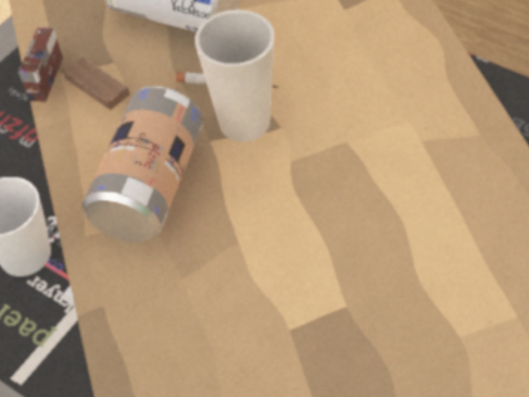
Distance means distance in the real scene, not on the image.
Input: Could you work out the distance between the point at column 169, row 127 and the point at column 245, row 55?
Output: 100 mm
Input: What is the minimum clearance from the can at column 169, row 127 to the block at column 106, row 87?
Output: 40 mm
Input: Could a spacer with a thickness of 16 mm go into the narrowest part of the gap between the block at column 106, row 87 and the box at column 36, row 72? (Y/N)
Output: N
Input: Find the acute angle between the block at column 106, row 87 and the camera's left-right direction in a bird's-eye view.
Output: 41°
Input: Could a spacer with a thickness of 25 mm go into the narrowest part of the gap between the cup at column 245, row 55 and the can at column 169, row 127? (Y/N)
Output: N
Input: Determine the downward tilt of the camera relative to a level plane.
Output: 54°
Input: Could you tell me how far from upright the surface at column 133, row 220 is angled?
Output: 0°
